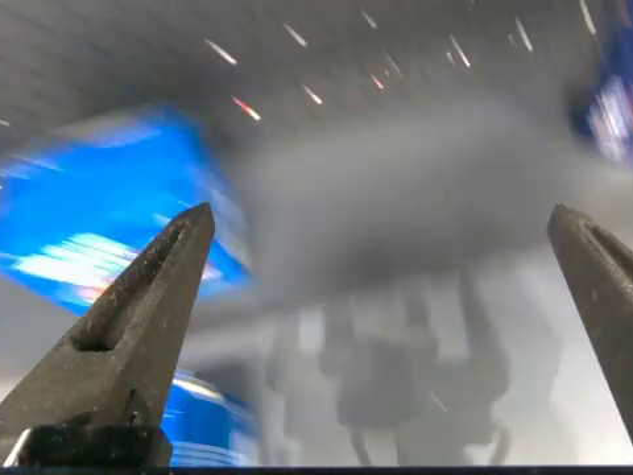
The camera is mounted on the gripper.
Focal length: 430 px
| sensor-to-spot at pixel 521,155 distance | 31.4 cm |
| the blurred blue box seen at 96,224 depth | 23.7 cm |
| straight-line distance the spot at pixel 627,358 to the blurred blue box seen at 96,224 | 23.8 cm |
| the spot at pixel 521,155 distance from the spot at pixel 326,197 | 14.9 cm |
| sensor-to-spot at pixel 326,197 distance | 32.7 cm |
